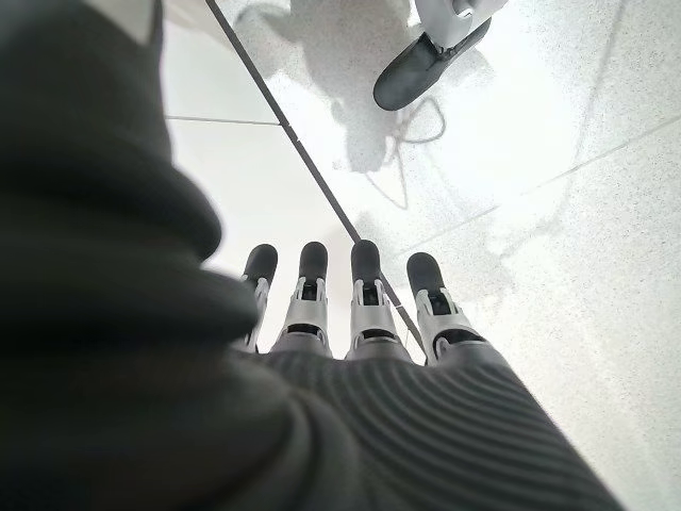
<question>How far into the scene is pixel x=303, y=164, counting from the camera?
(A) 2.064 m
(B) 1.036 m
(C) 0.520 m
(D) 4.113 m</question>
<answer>C</answer>
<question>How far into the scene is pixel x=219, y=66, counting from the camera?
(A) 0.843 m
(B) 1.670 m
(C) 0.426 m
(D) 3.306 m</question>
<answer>C</answer>
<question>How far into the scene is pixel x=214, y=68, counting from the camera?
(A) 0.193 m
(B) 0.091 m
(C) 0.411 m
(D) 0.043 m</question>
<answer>C</answer>
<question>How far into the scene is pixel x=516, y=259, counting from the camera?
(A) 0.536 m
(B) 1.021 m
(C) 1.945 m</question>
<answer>A</answer>
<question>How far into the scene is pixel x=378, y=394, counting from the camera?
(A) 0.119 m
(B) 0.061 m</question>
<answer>B</answer>
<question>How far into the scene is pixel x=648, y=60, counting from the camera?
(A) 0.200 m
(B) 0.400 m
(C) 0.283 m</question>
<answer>B</answer>
